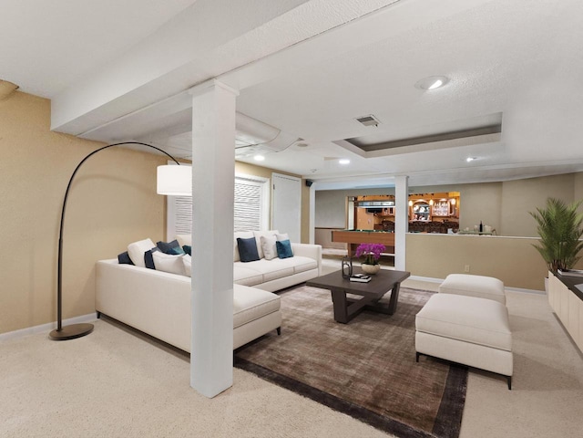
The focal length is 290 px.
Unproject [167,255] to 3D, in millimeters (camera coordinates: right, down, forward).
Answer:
(-1274, 378, 2973)

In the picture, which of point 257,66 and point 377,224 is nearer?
point 257,66

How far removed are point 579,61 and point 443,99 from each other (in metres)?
0.91

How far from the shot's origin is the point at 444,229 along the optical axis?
9258mm

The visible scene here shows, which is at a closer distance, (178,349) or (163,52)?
(163,52)

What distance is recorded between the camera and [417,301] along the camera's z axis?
4.36 meters

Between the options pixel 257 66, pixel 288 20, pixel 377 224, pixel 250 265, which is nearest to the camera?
pixel 288 20

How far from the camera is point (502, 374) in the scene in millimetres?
2174

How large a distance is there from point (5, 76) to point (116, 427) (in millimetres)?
3064

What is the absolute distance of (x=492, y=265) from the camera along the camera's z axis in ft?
17.5

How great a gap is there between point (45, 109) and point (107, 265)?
5.94ft

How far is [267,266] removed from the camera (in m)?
4.62

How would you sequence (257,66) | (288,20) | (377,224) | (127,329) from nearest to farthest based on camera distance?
(288,20)
(257,66)
(127,329)
(377,224)

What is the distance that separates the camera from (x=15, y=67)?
2479mm

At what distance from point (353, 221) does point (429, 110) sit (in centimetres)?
853

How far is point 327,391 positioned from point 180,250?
255 cm

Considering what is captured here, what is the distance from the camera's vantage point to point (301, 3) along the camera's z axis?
1.28m

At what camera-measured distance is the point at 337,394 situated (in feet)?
6.66

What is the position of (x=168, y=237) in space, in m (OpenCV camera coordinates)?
(-1.87, 0.28, 4.42)

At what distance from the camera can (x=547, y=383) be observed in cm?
220

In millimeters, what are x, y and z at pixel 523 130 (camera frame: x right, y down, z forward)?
(2675, -1025, 3348)

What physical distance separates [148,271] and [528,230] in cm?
807

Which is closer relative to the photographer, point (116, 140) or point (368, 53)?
point (368, 53)
